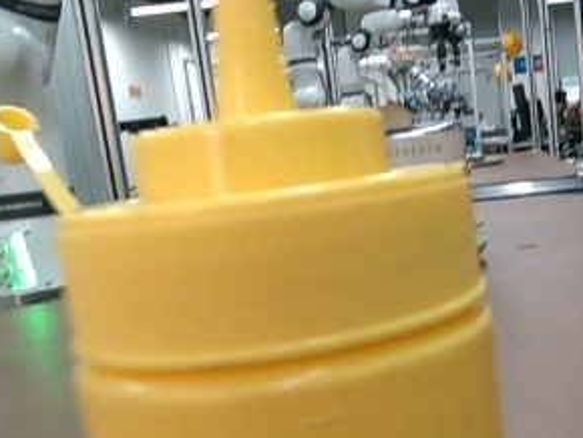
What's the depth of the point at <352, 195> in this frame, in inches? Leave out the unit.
3.7

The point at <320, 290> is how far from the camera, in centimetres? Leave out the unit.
9.3

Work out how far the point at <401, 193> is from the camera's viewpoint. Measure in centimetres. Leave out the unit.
9.7

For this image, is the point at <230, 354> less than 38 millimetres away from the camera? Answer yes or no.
No

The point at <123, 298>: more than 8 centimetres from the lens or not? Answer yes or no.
Yes

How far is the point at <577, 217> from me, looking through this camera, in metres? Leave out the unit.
1.331

